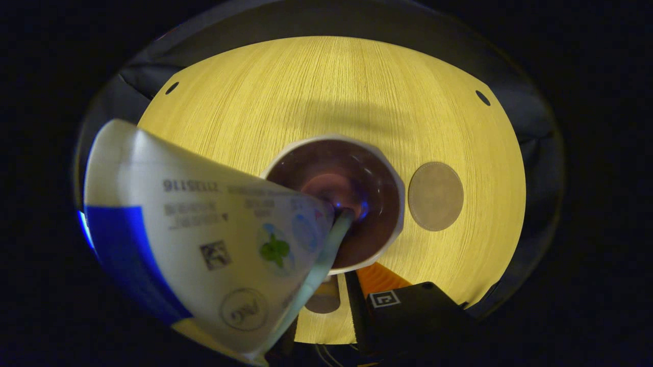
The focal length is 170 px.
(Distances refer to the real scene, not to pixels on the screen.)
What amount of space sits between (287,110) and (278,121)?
2.6 centimetres

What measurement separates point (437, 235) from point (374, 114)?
0.800 ft

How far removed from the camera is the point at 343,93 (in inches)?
9.06

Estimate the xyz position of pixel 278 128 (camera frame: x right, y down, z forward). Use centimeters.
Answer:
(-7.1, -10.4, 23.1)

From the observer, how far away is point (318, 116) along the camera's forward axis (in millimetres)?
232

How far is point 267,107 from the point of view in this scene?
229 mm

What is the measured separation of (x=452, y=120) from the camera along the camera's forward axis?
0.730 ft

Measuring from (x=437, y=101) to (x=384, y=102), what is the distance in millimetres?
127

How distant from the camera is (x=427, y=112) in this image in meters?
0.225

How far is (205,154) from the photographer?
0.741 ft

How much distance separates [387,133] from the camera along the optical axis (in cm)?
22.6

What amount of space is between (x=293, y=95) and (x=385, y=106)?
157 millimetres

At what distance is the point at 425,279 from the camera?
0.657ft

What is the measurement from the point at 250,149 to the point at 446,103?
0.388 m

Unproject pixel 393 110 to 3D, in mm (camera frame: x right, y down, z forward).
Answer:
(115, -145, 227)

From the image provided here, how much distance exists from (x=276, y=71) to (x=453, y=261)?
1.739 feet

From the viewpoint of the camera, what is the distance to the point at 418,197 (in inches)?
8.55

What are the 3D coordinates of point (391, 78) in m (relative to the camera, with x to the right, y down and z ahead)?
(0.127, -0.235, 0.224)
